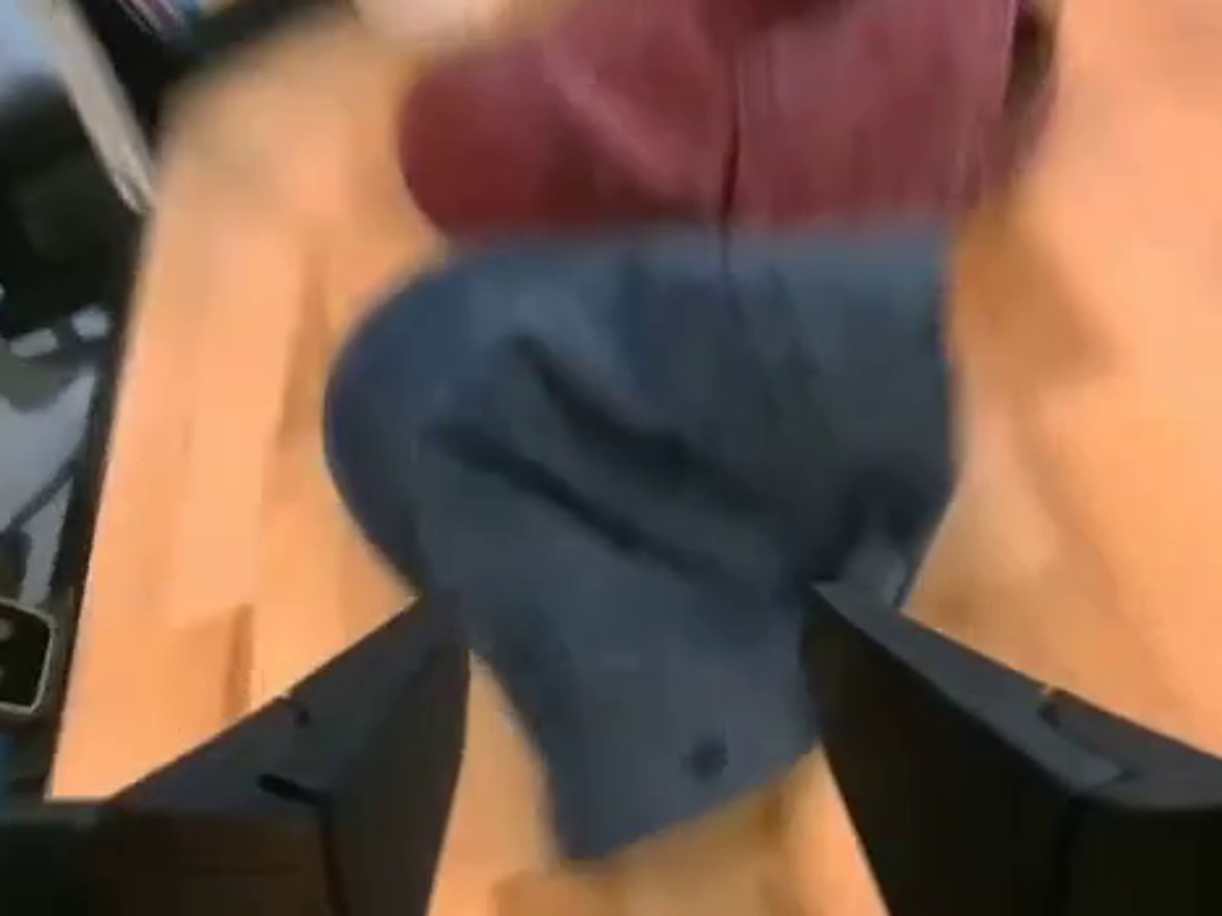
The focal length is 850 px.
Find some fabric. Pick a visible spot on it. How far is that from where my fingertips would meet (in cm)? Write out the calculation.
Where the fingertips would meet: pixel (650, 618), depth ≈ 10.9 cm
Fabric: pixel (749, 113), depth ≈ 27.5 cm
Ahead = object depth − fingertip depth = 27.5 − 10.9 = 16.6 cm
Right of the fingertips ≈ 4.9 cm
Down from the fingertips ≈ -13.6 cm
Total distance = √(ahead² + right² + down²) = √(16.6² + 4.9² + (-13.6)²) = 22.0 cm
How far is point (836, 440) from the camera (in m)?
0.211
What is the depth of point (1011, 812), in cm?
6.5
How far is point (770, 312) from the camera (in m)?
0.211
